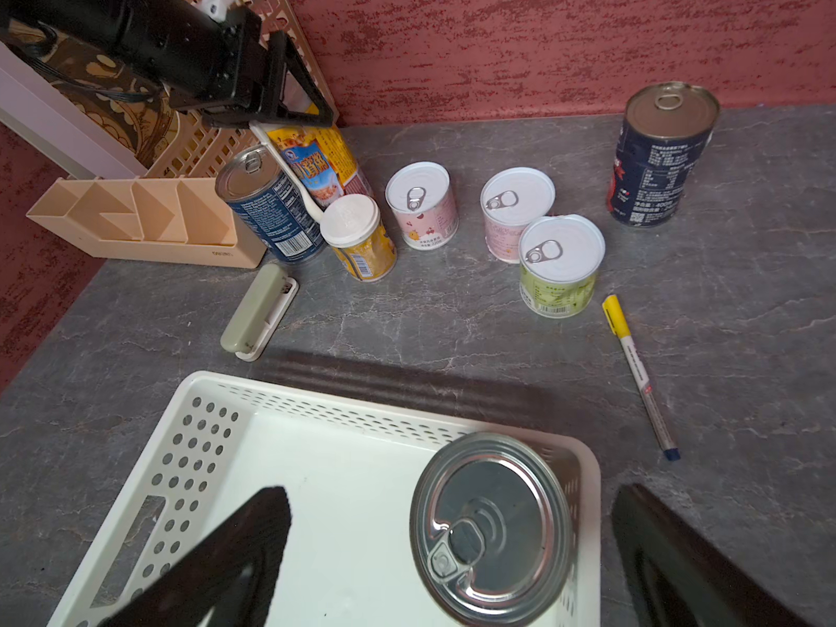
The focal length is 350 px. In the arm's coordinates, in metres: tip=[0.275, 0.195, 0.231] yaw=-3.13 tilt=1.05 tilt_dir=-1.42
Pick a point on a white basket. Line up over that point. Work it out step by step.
White basket: at (183, 433)
Going straight down, the gripper lands at: (494, 528)
Offset right in the image: about -0.265 m
Offset up in the image: about 0.065 m
Image right, in the arm's axes = (cos(yaw), sin(yaw)) = (cos(-3.13), sin(-3.13)) = (-1.000, -0.012)
Image up, in the arm's axes = (-sin(yaw), cos(yaw)) = (0.012, -1.000)
Move = offset right * image right + offset up * image up = -0.265 * (-1.000, -0.012) + 0.065 * (0.012, -1.000) = (0.266, -0.062) m
Goal = tip + move = (0.275, 0.195) + (0.266, -0.062) = (0.541, 0.133) m
Distance to move = sqrt(0.266^2 + (-0.062)^2) = 0.273 m
Lined up to begin with (within 0.02 m)? 0.273 >= 0.02, so no
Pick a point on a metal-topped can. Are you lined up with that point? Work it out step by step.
Metal-topped can: at (492, 532)
Going straight down, the gripper lands at: (494, 528)
Offset right in the image: about -0.001 m
Offset up in the image: about -0.002 m
Image right, in the arm's axes = (cos(yaw), sin(yaw)) = (cos(-3.13), sin(-3.13)) = (-1.000, -0.012)
Image up, in the arm's axes = (-sin(yaw), cos(yaw)) = (0.012, -1.000)
Move = offset right * image right + offset up * image up = -0.001 * (-1.000, -0.012) + (-0.002) * (0.012, -1.000) = (0.001, 0.002) m
Goal = tip + move = (0.275, 0.195) + (0.001, 0.002) = (0.276, 0.197) m
Distance to move = sqrt(0.001^2 + 0.002^2) = 0.002 m
Lined up (within 0.02 m)? 0.002 < 0.02, so yes
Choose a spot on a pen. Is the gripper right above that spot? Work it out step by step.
Pen: at (640, 374)
Going straight down, the gripper lands at: (494, 528)
Offset right in the image: about 0.122 m
Offset up in the image: about 0.112 m
Image right, in the arm's axes = (cos(yaw), sin(yaw)) = (cos(-3.13), sin(-3.13)) = (-1.000, -0.012)
Image up, in the arm's axes = (-sin(yaw), cos(yaw)) = (0.012, -1.000)
Move = offset right * image right + offset up * image up = 0.122 * (-1.000, -0.012) + 0.112 * (0.012, -1.000) = (-0.121, -0.113) m
Goal = tip + move = (0.275, 0.195) + (-0.121, -0.113) = (0.154, 0.082) m
Distance to move = sqrt((-0.121)^2 + (-0.113)^2) = 0.166 m
Lined up (within 0.02 m)? 0.166 >= 0.02, so no
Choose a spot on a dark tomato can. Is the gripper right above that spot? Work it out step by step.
Dark tomato can: at (655, 158)
Going straight down, the gripper lands at: (494, 528)
Offset right in the image: about 0.160 m
Offset up in the image: about 0.269 m
Image right, in the arm's axes = (cos(yaw), sin(yaw)) = (cos(-3.13), sin(-3.13)) = (-1.000, -0.012)
Image up, in the arm's axes = (-sin(yaw), cos(yaw)) = (0.012, -1.000)
Move = offset right * image right + offset up * image up = 0.160 * (-1.000, -0.012) + 0.269 * (0.012, -1.000) = (-0.157, -0.271) m
Goal = tip + move = (0.275, 0.195) + (-0.157, -0.271) = (0.118, -0.076) m
Distance to move = sqrt((-0.157)^2 + (-0.271)^2) = 0.313 m
Lined up (within 0.02 m)? 0.313 >= 0.02, so no
